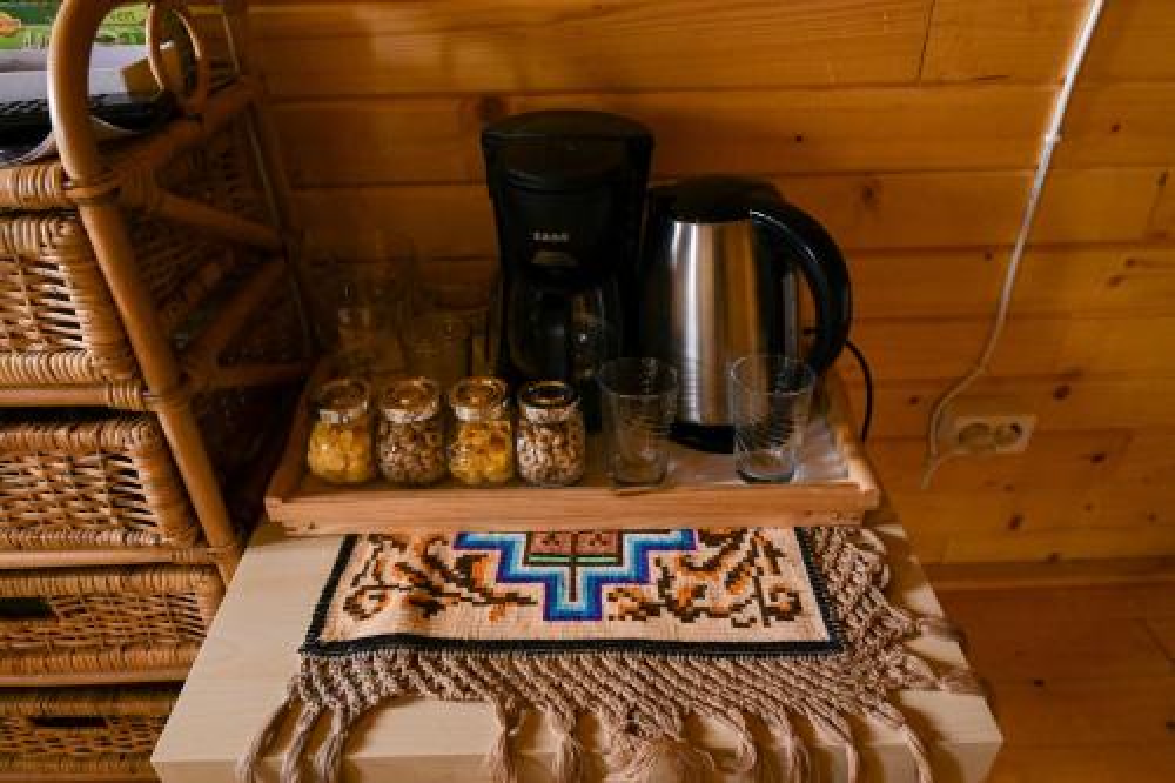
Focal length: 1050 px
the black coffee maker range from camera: 86.3 centimetres
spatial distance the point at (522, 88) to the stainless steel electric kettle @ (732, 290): 29.9 centimetres
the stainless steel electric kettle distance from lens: 88.9 centimetres
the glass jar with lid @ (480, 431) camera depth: 87.7 centimetres
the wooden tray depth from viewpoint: 86.4 centimetres
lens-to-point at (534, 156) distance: 85.8 centimetres
